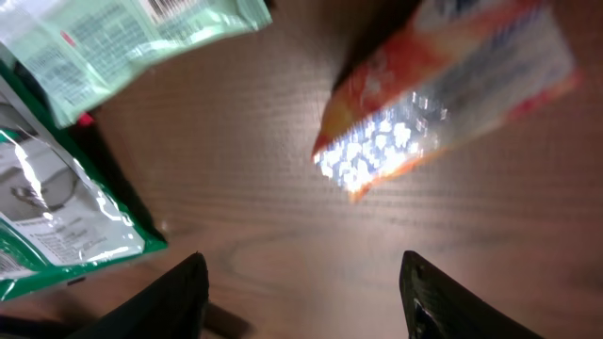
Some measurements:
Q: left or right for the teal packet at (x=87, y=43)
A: left
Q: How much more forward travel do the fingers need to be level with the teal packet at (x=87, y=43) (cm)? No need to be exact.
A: 7
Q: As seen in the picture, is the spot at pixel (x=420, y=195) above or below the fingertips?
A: above
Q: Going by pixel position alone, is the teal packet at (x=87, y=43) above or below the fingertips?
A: above
